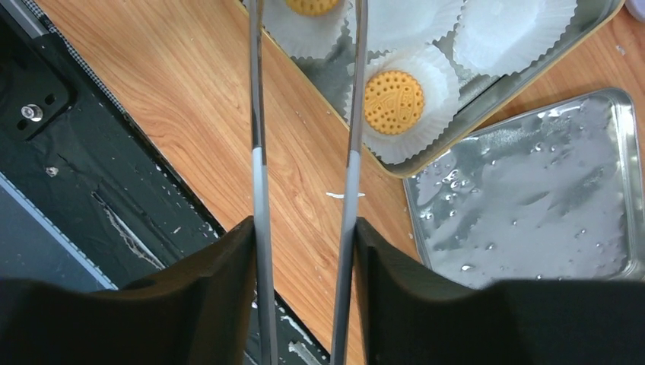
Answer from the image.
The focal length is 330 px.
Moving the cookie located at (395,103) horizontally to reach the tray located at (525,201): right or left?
right

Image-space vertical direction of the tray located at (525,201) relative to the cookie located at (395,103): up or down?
down

